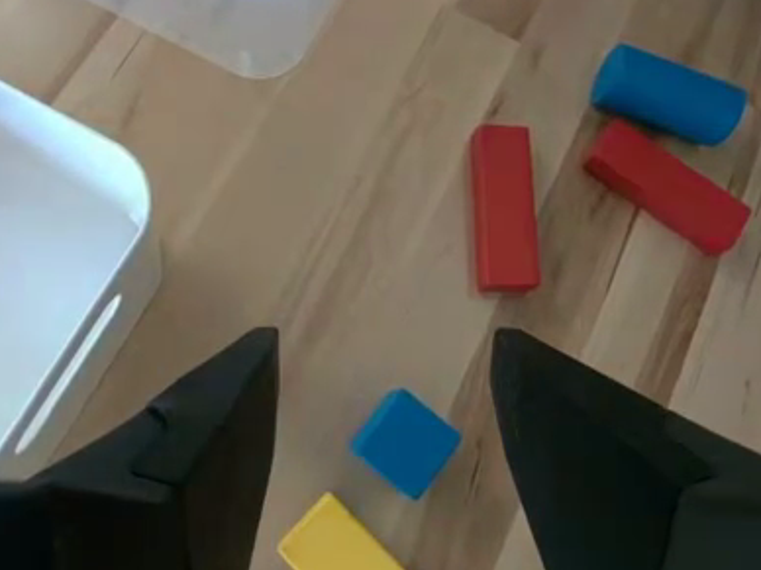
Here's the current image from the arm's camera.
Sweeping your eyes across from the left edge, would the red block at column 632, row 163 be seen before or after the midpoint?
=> after
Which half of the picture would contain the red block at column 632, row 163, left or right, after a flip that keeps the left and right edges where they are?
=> right
